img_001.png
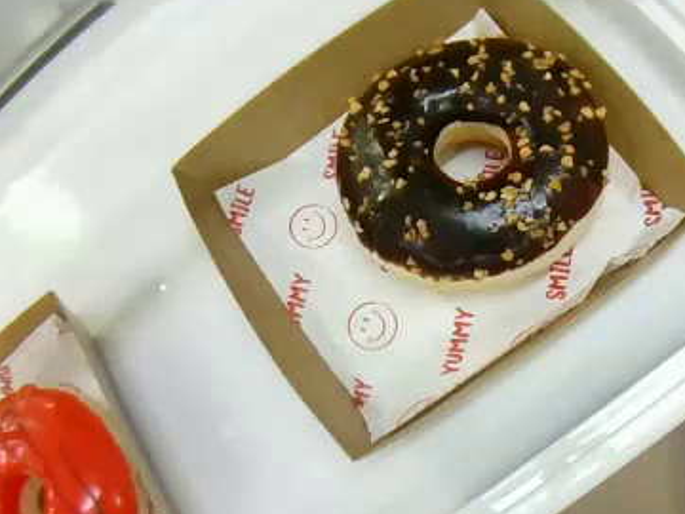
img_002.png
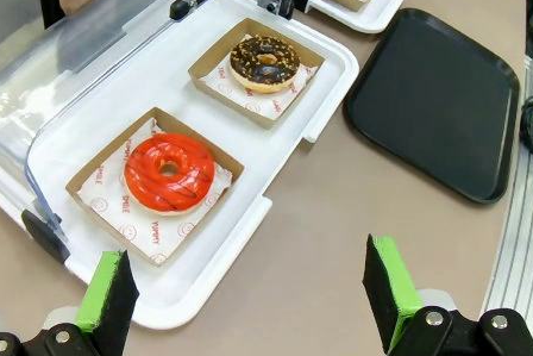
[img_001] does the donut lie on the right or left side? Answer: right
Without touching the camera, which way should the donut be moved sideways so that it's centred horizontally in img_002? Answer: right
